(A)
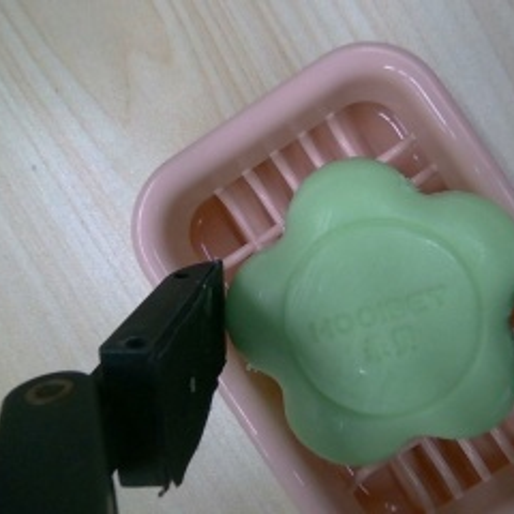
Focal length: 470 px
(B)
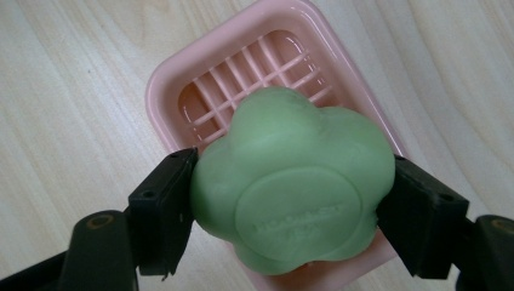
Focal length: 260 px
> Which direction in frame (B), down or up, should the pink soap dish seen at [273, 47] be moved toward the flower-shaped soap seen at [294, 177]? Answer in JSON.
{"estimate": "down"}
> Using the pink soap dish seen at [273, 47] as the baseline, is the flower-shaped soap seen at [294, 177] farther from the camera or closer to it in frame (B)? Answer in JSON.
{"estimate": "closer"}
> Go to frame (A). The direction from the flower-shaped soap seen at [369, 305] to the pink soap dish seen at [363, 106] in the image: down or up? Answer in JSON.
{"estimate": "up"}
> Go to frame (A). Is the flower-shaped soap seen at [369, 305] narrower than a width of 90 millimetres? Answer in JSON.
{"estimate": true}
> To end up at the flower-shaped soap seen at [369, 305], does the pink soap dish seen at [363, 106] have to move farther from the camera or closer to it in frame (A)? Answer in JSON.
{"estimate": "closer"}
